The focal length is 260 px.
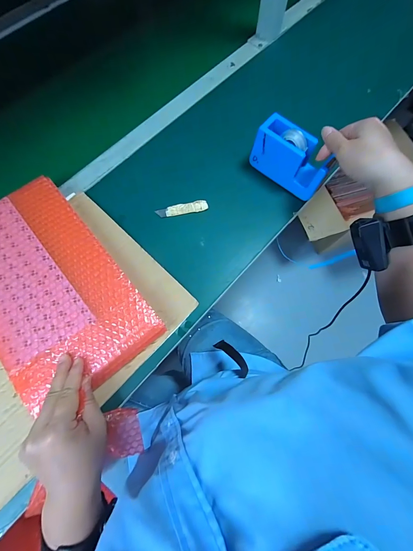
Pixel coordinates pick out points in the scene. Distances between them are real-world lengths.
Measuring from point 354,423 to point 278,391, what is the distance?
0.068m

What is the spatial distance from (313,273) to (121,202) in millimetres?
948

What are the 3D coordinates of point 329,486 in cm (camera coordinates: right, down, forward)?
(8.3, 14.3, 17.5)

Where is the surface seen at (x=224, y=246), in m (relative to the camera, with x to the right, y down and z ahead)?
(0.030, -0.049, 0.434)

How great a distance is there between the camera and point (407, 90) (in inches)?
21.04

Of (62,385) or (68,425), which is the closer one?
(68,425)

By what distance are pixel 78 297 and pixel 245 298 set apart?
0.907 meters

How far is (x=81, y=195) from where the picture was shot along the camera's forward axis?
0.447 metres

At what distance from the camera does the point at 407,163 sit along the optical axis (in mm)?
315

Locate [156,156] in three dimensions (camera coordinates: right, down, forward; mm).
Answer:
(-94, -222, 485)

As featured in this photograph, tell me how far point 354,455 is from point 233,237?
327 millimetres

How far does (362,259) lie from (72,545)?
0.473 meters

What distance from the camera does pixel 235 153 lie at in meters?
0.502

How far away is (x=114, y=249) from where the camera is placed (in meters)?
0.413

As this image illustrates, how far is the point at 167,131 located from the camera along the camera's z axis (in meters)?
0.498

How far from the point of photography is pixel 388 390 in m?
0.214

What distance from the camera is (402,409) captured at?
19.9cm

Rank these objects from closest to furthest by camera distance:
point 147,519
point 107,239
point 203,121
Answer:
point 147,519 < point 107,239 < point 203,121

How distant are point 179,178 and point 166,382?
1.830ft

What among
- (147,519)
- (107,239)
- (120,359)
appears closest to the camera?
(147,519)

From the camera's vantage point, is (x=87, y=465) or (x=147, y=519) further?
(x=87, y=465)

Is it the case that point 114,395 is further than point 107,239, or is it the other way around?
point 107,239

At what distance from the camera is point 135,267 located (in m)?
0.405
